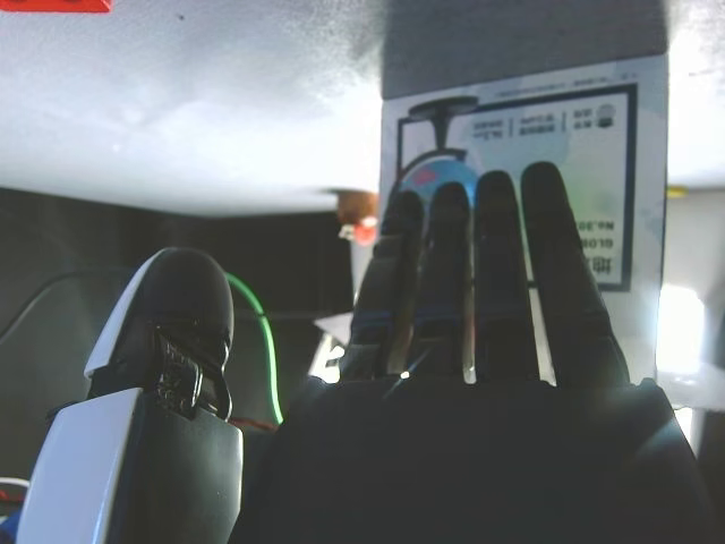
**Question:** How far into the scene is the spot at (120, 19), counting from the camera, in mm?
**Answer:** Maybe 159 mm.

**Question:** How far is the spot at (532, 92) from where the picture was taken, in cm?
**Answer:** Estimated at 18.6 cm.

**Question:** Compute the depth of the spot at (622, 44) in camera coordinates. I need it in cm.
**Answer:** The spot at (622, 44) sits about 15.8 cm away.

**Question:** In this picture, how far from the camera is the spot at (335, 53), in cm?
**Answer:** I'd estimate 18.0 cm.

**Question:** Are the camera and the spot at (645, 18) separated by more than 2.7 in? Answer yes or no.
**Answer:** yes

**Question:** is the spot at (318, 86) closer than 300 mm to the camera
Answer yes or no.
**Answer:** yes

